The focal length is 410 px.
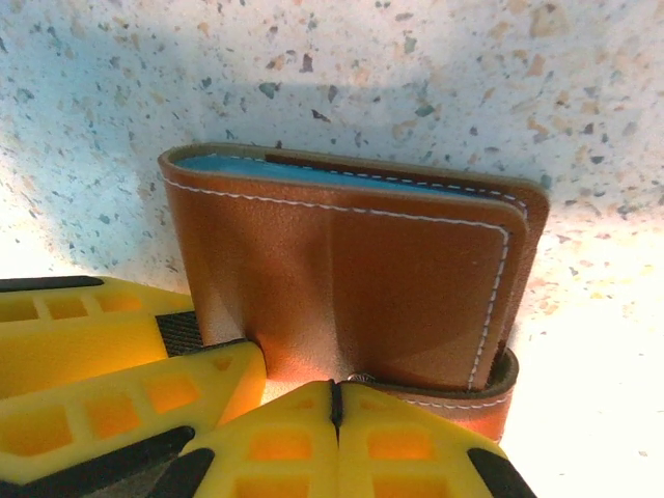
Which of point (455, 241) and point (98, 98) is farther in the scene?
point (98, 98)

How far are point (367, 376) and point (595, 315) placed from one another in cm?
5.2

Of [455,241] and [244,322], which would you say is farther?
[244,322]

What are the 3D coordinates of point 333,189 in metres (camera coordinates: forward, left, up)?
(0.073, 0.000, 0.011)

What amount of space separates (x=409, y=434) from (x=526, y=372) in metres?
0.05

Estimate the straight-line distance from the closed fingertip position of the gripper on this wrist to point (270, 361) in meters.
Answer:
0.02

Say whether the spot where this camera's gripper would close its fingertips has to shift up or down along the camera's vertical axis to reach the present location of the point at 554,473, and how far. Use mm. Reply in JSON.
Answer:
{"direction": "down", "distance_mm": 30}

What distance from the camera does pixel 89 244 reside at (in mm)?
130

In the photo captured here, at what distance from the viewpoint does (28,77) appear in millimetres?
102

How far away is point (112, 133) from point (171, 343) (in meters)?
0.06

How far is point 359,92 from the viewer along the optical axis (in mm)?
78

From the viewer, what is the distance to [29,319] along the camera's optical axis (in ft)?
0.32

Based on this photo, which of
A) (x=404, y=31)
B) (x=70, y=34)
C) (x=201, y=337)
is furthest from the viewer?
(x=201, y=337)

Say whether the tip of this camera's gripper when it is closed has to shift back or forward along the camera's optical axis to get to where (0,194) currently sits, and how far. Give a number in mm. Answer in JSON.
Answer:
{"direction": "forward", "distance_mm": 38}

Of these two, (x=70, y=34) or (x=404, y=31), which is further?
(x=70, y=34)

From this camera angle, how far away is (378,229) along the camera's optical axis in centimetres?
7.4

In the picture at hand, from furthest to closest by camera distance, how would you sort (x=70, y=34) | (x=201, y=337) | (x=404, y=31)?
(x=201, y=337) > (x=70, y=34) > (x=404, y=31)

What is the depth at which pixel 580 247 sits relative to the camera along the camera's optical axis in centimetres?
8.0

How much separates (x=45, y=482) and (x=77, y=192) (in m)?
0.09

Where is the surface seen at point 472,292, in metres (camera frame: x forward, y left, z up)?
(0.075, -0.026, -0.007)

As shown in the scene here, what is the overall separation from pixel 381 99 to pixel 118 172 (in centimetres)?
7.5

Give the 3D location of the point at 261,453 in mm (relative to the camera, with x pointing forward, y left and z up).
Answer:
(71, 13, -35)

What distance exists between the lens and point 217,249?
0.288 ft

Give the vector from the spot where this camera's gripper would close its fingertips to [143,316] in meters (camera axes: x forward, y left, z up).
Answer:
(0.011, 0.050, 0.018)

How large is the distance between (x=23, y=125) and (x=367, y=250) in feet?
0.34

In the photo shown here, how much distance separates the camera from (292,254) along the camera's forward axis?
8.3 centimetres

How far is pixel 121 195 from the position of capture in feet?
0.37
